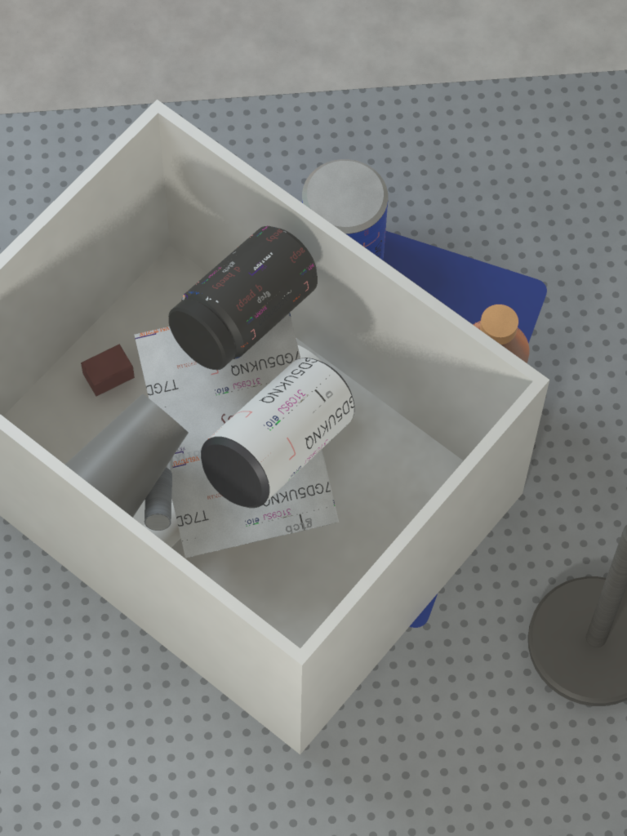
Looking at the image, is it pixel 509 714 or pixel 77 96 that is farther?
pixel 77 96

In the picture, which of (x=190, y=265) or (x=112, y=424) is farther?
(x=190, y=265)

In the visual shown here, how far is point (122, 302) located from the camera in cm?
201.5

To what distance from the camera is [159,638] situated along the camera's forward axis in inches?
73.64

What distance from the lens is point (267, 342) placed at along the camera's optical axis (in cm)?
183.9

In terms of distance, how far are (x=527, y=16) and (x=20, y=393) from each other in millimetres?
1476

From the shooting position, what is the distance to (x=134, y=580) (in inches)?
70.32

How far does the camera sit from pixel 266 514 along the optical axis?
1.83m

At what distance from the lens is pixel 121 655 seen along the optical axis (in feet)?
6.16

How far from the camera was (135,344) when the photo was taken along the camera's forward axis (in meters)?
2.00

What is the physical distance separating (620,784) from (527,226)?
523mm

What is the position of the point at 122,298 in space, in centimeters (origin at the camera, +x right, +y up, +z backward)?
(-17.0, 10.6, -201.7)

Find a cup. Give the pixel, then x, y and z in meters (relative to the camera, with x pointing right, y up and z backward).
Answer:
[130,454], at (-0.142, -0.028, -1.751)

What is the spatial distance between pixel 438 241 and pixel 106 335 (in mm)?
312

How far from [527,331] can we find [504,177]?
6.28 inches

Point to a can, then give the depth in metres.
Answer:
[277, 433], 1.733 metres

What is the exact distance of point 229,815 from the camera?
1.82 meters

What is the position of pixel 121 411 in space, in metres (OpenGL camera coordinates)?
(-0.167, 0.006, -1.970)

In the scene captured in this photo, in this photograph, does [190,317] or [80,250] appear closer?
[190,317]
